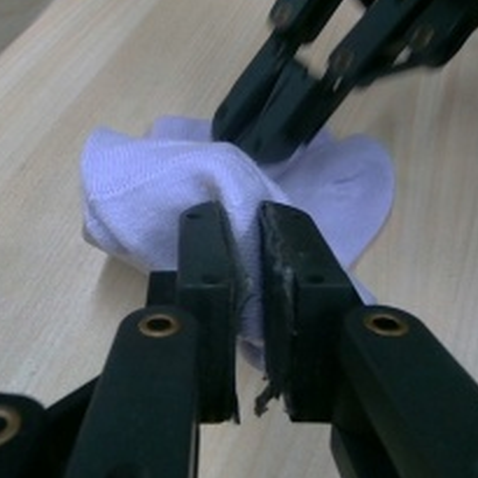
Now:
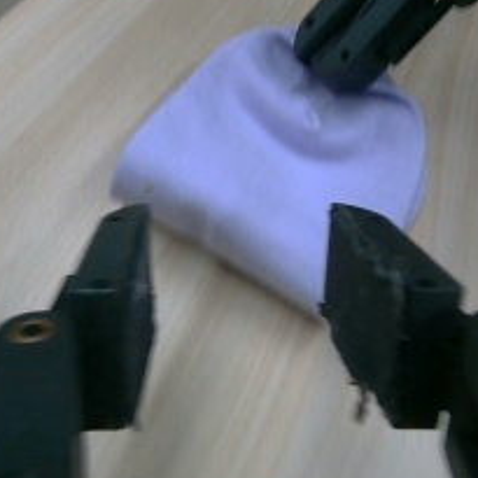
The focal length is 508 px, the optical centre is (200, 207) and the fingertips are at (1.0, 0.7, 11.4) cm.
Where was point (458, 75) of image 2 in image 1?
[418, 97]
